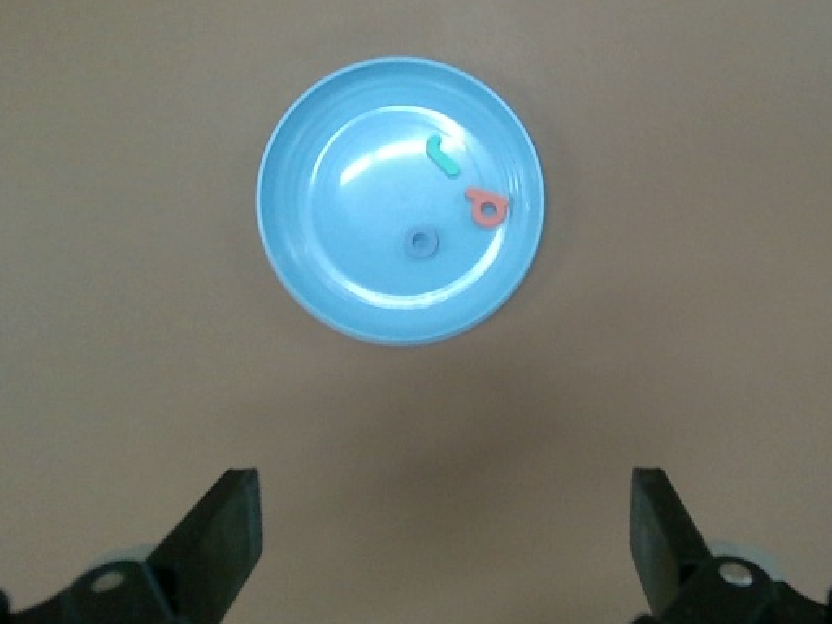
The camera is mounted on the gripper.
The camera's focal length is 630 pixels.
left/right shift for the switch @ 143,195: no switch in view
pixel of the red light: no red light in view
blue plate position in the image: 345,166
